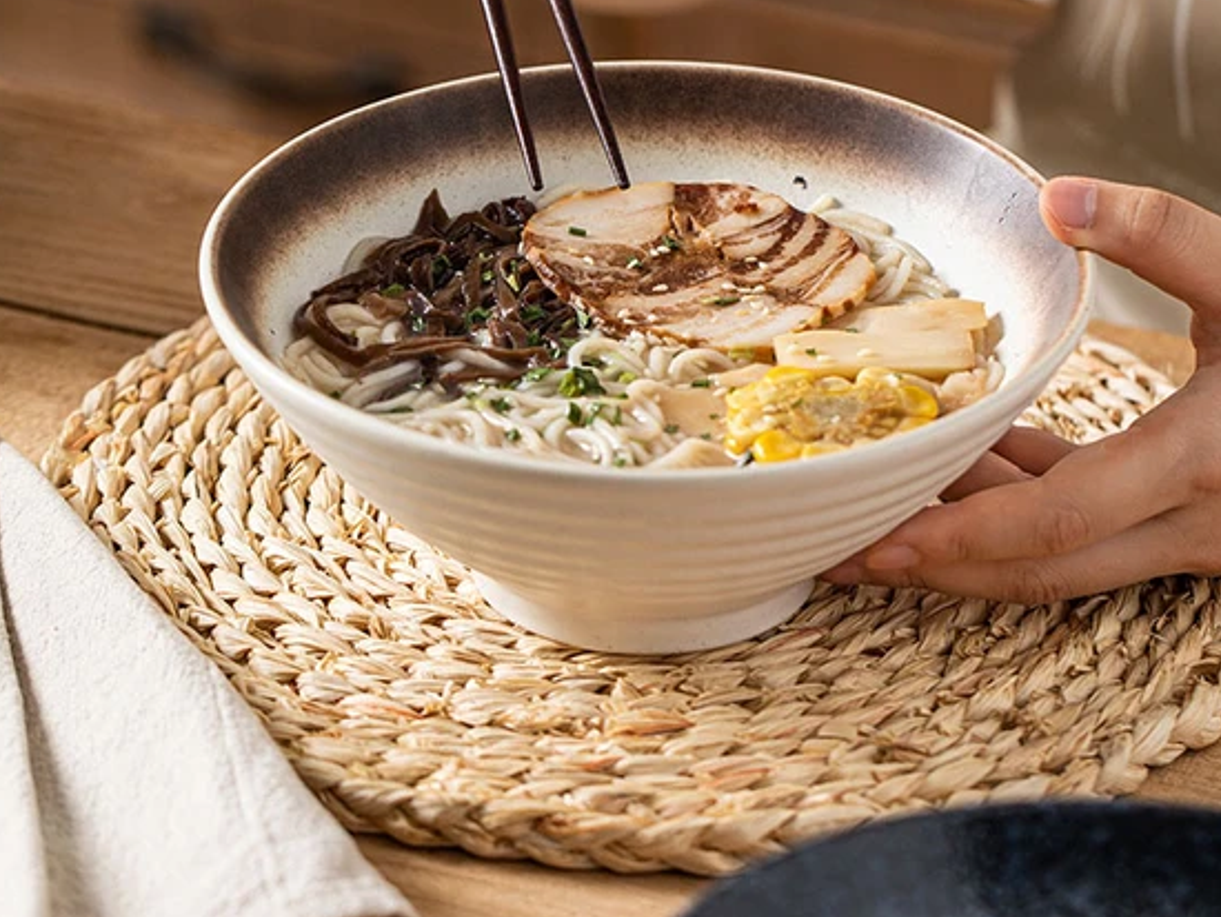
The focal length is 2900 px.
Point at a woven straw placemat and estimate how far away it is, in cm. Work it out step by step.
Pixel: (631, 722)
Edge pixels: (63, 491), (1217, 731)
Size in the image = √((1217 - 63)² + (731 - 491)²) = 1179 px
Physical size ≈ 27.9 cm
Distance = focal length · physical size / size in the image = 2900 · 27.9 / 1179 = 68.6 cm
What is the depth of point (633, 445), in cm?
67.1
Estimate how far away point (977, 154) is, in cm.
74.2
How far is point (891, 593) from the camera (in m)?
0.72
